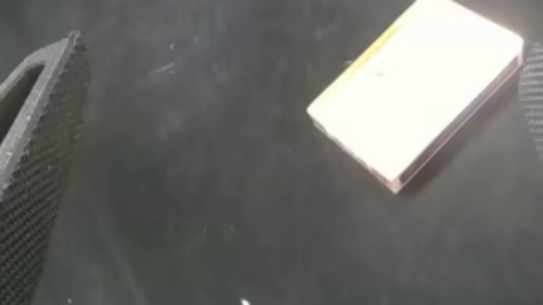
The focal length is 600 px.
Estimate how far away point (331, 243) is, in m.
0.291
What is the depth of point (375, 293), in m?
0.272
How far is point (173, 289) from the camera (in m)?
0.309
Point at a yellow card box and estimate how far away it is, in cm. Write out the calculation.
Pixel: (430, 72)
Edges: (349, 153), (482, 17)
Size in the image = √((482 - 349)² + (153 - 17)²) = 190 px
True size ≈ 9.8 cm
Depth = focal length × true size / size in the image = 600 × 9.8 / 190 = 30.9 cm
